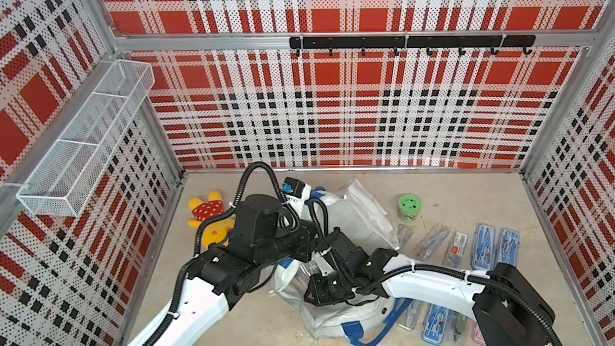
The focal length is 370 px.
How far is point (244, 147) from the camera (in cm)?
121.6
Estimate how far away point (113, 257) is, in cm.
93.0
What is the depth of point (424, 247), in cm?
103.5
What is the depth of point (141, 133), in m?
1.073
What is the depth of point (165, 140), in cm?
115.6
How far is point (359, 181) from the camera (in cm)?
90.5
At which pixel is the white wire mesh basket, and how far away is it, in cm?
(61, 183), 69.5 cm
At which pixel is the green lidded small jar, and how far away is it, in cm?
(409, 205), 108.3 cm
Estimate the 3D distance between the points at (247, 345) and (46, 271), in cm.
43.9
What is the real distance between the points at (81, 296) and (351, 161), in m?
0.848
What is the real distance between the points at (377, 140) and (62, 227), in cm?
87.1
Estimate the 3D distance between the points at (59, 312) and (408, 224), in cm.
86.0
